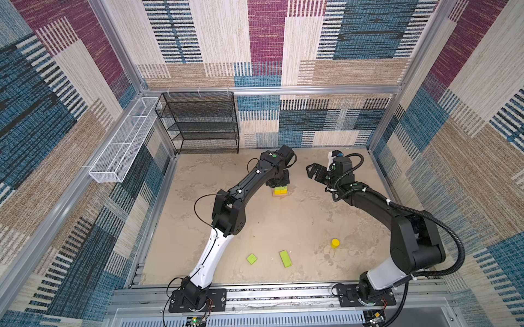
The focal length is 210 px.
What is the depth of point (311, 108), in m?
1.07
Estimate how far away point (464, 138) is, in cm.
67.9
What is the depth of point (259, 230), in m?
0.92
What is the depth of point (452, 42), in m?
0.72
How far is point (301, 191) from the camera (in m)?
1.04
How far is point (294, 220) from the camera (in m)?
0.95
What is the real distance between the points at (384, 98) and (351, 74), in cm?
24.2
